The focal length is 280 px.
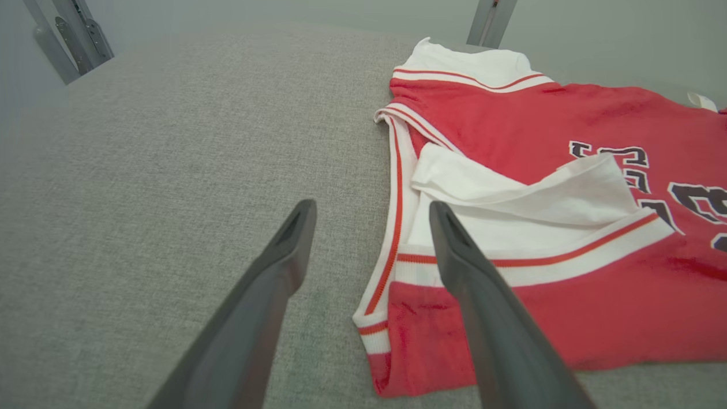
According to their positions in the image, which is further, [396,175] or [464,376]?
[396,175]

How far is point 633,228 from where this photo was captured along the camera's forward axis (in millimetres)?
154

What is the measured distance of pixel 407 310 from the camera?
0.439 feet

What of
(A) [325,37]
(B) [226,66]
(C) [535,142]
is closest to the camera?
(C) [535,142]

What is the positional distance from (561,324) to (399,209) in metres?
0.096

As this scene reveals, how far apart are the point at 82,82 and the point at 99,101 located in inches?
2.50

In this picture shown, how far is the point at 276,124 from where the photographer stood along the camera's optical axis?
0.212 meters

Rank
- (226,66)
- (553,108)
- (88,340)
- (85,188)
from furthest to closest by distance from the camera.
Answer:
(226,66) > (553,108) > (85,188) > (88,340)

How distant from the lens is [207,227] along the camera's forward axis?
0.157 meters

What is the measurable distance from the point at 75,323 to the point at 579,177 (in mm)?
264

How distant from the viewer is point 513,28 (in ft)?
2.053

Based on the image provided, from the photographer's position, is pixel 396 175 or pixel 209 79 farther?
pixel 209 79

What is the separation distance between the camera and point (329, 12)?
649 millimetres

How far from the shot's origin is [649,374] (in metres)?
0.131

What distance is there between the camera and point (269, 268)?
0.247 ft

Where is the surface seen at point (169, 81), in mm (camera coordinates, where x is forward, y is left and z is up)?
(249, 177, 113)

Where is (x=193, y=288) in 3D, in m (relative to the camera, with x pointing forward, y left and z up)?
(0.138, 0.083, -0.041)

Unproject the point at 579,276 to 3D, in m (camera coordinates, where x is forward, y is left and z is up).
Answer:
(0.144, -0.112, -0.038)

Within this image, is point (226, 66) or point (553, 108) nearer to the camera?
point (553, 108)

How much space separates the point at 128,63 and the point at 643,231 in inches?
17.82

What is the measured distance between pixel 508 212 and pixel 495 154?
54 millimetres

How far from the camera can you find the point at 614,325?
5.26 inches

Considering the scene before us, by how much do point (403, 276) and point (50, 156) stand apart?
25.0cm
